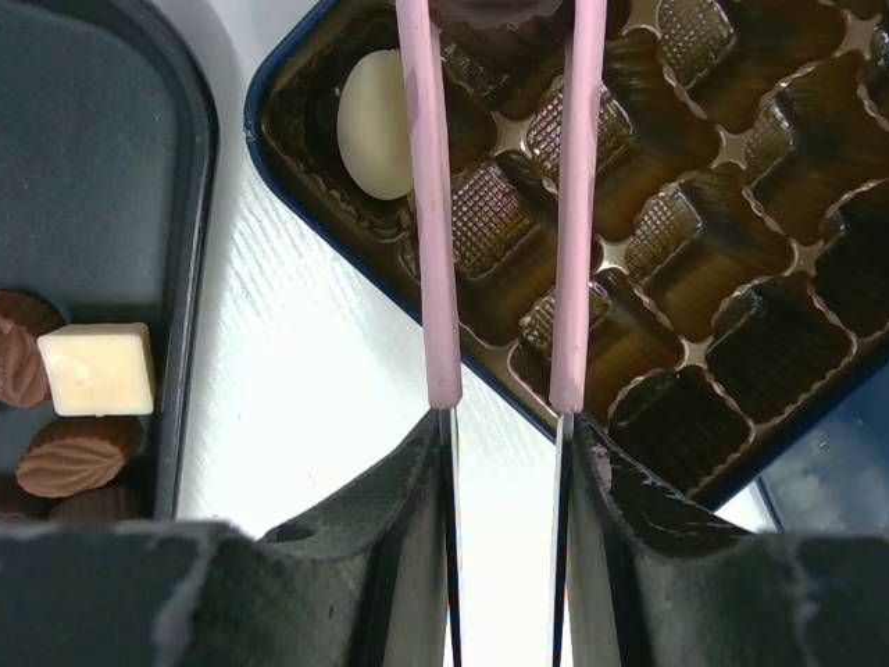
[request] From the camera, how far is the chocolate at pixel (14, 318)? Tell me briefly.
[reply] Estimated at 174 mm.
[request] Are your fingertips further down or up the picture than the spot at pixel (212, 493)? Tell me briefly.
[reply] The fingertips are further up in the picture.
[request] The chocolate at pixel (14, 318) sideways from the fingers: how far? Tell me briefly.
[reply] About 144 mm left, I think.
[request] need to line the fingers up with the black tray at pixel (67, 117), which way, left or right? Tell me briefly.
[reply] left
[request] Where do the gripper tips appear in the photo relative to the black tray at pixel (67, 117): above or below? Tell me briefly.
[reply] In the photo, the gripper tips are below the black tray at pixel (67, 117).
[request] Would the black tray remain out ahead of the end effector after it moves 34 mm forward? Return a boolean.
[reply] true
